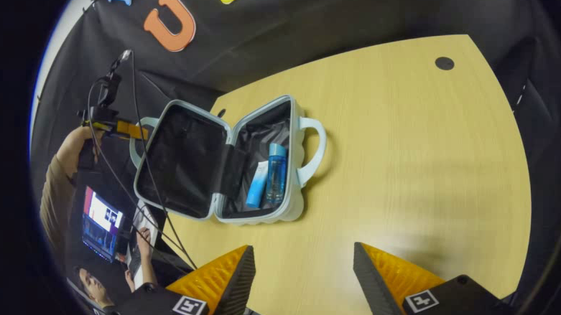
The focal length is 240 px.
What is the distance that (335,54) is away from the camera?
676 millimetres

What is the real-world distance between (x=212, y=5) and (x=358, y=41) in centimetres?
51.7

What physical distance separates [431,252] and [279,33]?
0.789 meters

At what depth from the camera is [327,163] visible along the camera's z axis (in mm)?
472

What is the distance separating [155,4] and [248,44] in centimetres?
47.9

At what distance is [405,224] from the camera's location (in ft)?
1.024

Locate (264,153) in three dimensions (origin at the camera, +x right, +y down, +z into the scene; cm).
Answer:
(-4.1, -1.2, 58.0)

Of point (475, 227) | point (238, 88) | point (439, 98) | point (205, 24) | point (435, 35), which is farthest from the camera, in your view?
point (238, 88)

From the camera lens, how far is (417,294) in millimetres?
69

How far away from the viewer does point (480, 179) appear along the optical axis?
25.9 centimetres

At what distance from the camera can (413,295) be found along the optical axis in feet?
0.228

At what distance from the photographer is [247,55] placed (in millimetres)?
780

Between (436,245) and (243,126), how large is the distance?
0.575 meters

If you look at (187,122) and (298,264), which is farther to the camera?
(187,122)

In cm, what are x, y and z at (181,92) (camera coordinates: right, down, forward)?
(-55.1, -39.1, 109.8)

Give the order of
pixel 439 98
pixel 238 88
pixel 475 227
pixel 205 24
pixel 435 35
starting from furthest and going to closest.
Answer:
pixel 238 88, pixel 205 24, pixel 435 35, pixel 439 98, pixel 475 227

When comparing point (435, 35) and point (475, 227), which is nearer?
point (475, 227)

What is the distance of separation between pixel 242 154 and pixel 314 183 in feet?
0.785

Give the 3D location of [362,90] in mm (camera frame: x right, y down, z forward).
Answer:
(204, -193, 516)

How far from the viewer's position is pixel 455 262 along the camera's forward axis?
22.4 cm

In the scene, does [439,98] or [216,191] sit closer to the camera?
[439,98]

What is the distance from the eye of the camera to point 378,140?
0.423 meters

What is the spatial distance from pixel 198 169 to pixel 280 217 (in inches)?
11.24
